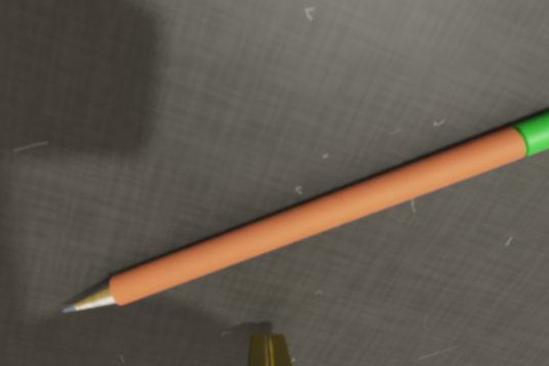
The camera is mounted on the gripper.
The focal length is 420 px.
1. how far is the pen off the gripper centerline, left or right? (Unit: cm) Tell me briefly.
1.6 centimetres to the right, approximately.
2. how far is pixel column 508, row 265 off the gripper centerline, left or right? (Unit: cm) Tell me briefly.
7.1 centimetres to the right, approximately.
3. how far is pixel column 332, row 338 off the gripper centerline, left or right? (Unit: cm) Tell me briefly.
2.1 centimetres to the right, approximately.
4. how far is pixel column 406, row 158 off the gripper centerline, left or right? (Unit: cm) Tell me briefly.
3.4 centimetres to the right, approximately.
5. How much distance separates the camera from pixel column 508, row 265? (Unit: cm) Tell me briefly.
Looks like 12.3 centimetres.
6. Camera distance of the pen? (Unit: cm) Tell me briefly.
Somewhere near 10.2 centimetres.
